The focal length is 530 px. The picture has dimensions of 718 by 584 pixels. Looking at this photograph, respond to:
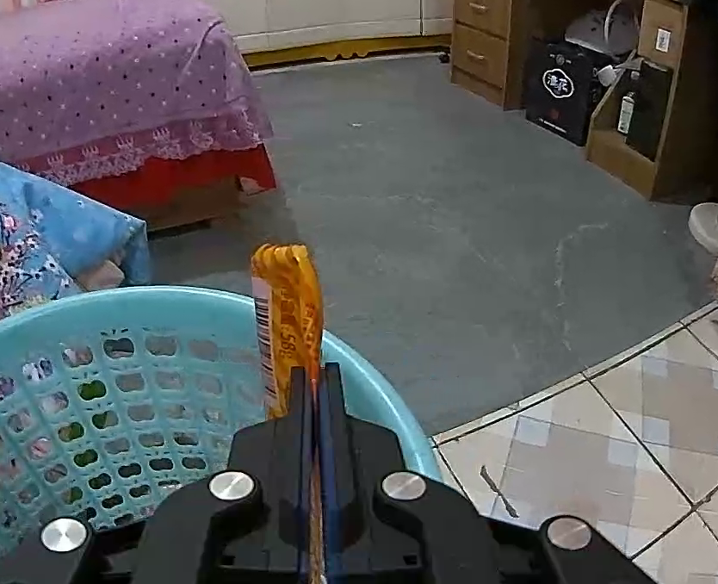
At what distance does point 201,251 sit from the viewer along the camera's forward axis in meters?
1.173

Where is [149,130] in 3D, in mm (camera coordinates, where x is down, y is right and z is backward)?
(-313, -406, -948)

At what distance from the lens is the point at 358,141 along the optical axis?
5.402ft

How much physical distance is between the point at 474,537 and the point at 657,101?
153.2 cm

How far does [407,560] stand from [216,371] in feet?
0.684

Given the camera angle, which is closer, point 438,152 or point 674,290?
point 674,290

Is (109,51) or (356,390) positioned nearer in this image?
(356,390)

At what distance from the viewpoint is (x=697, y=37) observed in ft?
3.463

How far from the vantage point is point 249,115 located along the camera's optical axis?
3.242ft

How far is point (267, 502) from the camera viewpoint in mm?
80

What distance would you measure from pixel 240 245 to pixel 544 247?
704mm

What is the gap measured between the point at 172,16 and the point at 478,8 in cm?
133.9

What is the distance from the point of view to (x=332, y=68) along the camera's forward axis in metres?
2.323

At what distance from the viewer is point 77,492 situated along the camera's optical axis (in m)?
0.282

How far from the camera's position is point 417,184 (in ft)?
4.661

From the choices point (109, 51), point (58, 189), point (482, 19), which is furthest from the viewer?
point (482, 19)

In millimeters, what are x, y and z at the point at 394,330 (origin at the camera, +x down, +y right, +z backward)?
(71, 66, -985)

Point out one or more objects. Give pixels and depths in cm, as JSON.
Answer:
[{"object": "light blue plastic basket", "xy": [376, 385], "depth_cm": 20.2}, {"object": "purple bed", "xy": [32, 83], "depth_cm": 80.8}, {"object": "orange snack wrapper", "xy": [286, 316], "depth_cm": 12.3}]
